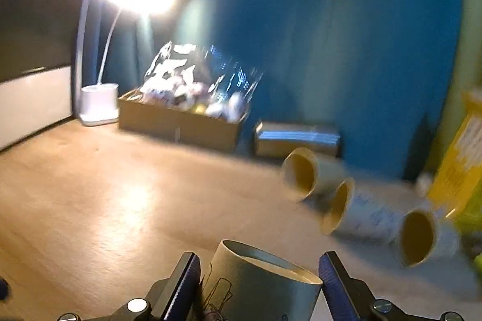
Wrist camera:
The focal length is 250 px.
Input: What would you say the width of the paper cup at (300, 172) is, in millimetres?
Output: 69 mm.
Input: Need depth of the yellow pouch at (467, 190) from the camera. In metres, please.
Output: 0.338 m.
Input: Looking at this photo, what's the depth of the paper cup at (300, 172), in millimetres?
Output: 402 mm.
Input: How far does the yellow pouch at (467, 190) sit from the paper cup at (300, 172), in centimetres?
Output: 31.0 cm.
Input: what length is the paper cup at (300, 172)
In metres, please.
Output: 0.102 m.
